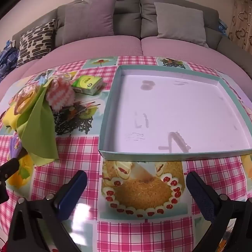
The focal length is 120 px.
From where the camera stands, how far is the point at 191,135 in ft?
0.570

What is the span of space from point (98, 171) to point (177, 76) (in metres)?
0.290

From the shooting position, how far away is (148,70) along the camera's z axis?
27.8 cm

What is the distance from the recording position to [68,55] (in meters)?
0.500

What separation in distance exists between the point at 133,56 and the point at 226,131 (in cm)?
37.2

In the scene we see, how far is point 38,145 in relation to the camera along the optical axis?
5.36 inches

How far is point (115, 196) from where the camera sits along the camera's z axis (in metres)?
0.133

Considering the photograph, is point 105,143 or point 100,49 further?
point 100,49

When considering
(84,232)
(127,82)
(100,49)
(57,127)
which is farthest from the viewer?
(100,49)

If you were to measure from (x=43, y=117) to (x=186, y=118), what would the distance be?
0.785ft

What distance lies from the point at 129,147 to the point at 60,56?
68.3 cm

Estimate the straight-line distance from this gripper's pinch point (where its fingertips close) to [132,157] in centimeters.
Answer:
2.3

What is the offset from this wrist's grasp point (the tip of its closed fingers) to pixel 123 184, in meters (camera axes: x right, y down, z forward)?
(-0.016, 0.028, 0.017)

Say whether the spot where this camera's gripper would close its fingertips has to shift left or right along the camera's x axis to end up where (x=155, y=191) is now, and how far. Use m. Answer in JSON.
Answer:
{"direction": "right", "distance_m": 0.025}

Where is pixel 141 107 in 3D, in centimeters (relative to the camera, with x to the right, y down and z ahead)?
(2.8, -3.4, 21.7)

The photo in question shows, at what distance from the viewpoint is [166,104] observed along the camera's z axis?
21.8cm

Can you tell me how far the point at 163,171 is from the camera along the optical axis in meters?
0.149

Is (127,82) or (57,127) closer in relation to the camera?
(57,127)

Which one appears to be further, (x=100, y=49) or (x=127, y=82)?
(x=100, y=49)

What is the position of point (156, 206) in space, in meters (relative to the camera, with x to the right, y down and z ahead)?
(0.037, 0.100, 0.121)

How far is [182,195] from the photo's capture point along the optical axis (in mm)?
124

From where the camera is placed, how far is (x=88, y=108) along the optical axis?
0.228 meters

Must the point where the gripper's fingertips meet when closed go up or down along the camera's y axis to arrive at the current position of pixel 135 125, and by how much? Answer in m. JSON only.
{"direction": "up", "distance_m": 0.049}

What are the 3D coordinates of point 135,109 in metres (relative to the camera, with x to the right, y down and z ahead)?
(0.017, -0.031, 0.215)

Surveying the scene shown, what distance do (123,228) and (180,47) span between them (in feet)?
2.492

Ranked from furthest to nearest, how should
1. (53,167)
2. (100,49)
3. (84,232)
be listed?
1. (100,49)
2. (53,167)
3. (84,232)

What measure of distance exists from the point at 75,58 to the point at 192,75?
49.3 centimetres
